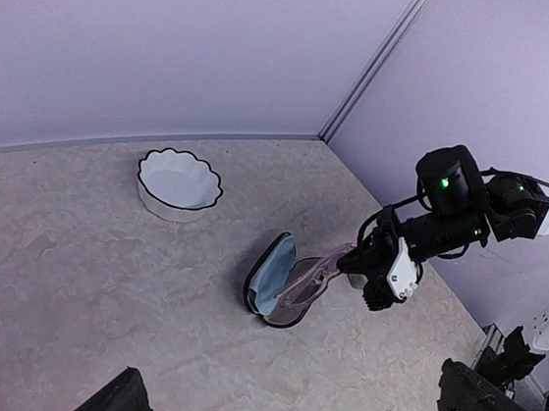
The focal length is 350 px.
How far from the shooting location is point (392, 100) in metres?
0.896

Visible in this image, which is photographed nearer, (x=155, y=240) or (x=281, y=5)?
(x=155, y=240)

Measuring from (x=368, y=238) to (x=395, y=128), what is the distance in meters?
0.568

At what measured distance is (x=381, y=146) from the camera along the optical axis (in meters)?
0.941

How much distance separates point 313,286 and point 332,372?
0.437 ft

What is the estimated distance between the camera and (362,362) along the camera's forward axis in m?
0.491

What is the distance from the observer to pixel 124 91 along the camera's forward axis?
55.3cm

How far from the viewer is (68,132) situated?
0.538 meters

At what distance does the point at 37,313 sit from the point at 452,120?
3.017ft

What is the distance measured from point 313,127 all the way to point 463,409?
38.29 inches

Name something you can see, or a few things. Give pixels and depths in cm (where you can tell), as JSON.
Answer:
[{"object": "open black case", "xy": [267, 286], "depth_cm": 47.3}, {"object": "pink glasses", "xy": [308, 283]}]

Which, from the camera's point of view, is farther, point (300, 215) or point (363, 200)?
point (363, 200)

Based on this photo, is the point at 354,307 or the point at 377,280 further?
the point at 354,307

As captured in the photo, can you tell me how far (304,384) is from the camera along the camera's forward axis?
16.57 inches

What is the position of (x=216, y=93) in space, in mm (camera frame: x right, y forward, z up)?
(-121, 690, 232)

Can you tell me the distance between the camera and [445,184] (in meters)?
0.352

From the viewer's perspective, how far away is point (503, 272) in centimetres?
72.7

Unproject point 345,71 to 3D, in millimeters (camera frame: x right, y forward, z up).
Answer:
(186, 869, 361)
